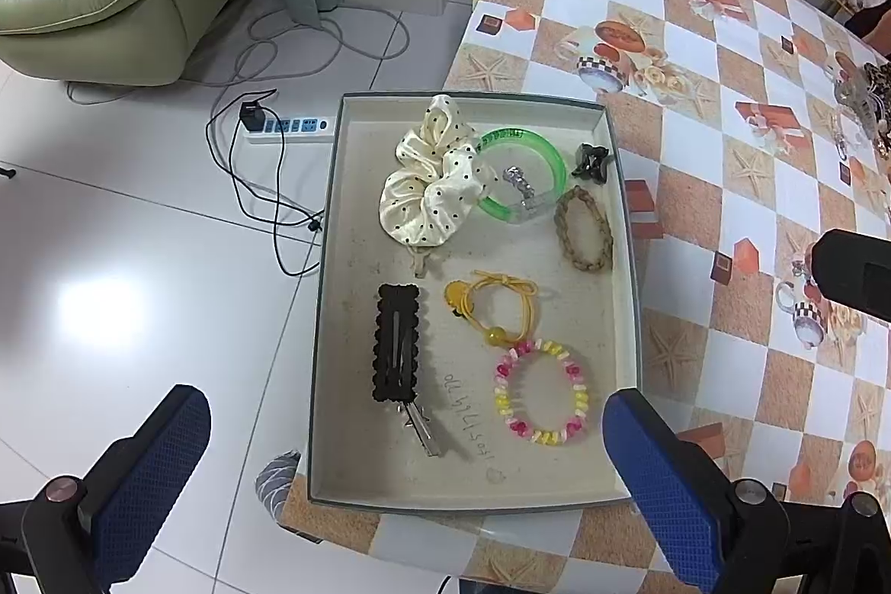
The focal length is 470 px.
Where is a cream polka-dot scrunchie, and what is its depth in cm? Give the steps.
Pixel: (434, 187)
Edge pixels: (391, 236), (473, 129)
Span in pixels = √((473 - 391)² + (236 - 129)²) = 135 px
Actual span ≈ 9.4 cm
Depth = focal length × actual span / span in pixels = 470 × 9.4 / 135 = 32.7 cm
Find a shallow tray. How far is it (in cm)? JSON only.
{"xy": [332, 281], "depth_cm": 32.0}
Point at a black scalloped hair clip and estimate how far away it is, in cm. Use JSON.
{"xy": [396, 341], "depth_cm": 30.3}
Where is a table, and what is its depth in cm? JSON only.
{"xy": [690, 131], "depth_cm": 36.2}
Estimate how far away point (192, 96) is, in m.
1.083
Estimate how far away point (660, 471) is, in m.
0.076
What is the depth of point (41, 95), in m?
1.155
